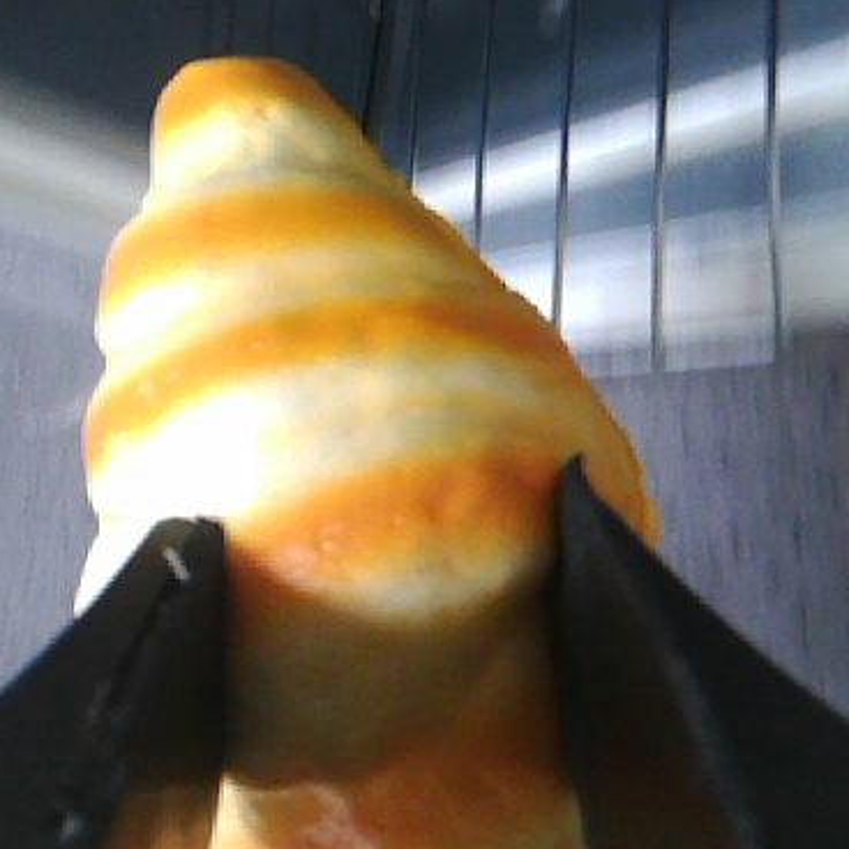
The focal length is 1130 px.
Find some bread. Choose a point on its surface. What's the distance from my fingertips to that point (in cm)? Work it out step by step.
Where the fingertips would meet: pixel (390, 598), depth ≈ 11.7 cm
Bread: pixel (331, 384), depth ≈ 10.8 cm
Ahead = object depth - fingertip depth = 10.8 - 11.7 = -0.9 cm
Right of the fingertips ≈ -0.6 cm
Down from the fingertips ≈ -2.3 cm
Distance = sqrt(ahead^2 + right^2 + down^2) = sqrt((-0.9)^2 + (-0.6)^2 + (-2.3)^2) = 2.5 cm
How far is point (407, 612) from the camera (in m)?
0.10
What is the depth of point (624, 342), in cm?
29.7
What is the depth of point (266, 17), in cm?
37.5
